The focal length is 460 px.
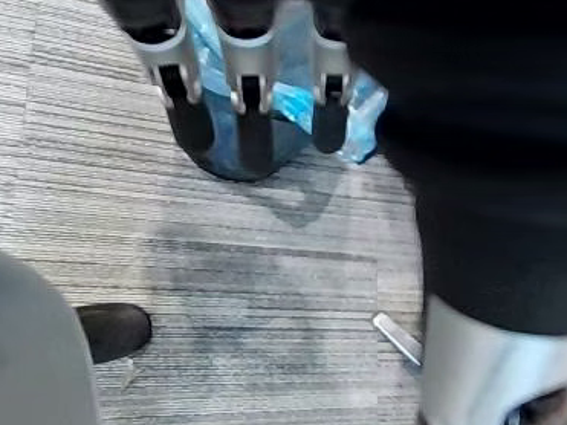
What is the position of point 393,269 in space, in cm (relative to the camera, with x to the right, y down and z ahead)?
(16.3, 8.3, 66.0)

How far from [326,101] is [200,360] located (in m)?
0.464

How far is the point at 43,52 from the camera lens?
1.911ft

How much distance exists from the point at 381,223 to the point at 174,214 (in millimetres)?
292

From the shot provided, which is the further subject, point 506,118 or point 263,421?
point 263,421

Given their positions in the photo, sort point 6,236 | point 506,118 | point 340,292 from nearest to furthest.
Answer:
point 506,118 → point 6,236 → point 340,292

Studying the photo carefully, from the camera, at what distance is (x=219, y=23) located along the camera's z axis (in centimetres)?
13.8

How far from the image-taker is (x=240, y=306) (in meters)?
0.583

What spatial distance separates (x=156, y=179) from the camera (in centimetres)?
58.7

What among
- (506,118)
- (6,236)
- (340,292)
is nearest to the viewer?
(506,118)

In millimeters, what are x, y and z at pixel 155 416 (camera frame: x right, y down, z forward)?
(-147, 237, 527)

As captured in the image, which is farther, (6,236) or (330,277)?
(330,277)

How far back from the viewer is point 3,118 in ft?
1.813

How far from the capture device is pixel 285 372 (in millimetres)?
582

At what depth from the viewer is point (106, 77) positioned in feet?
1.959

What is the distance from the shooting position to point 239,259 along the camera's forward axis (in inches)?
23.45

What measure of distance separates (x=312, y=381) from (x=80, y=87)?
0.467 m

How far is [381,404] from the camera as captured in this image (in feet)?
2.002

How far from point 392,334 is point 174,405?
295 millimetres

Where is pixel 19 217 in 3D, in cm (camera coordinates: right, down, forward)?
(-29.3, 0.7, 53.2)

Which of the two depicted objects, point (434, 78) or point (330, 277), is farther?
point (330, 277)

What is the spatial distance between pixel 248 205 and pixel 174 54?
0.485m

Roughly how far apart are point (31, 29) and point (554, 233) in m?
0.667
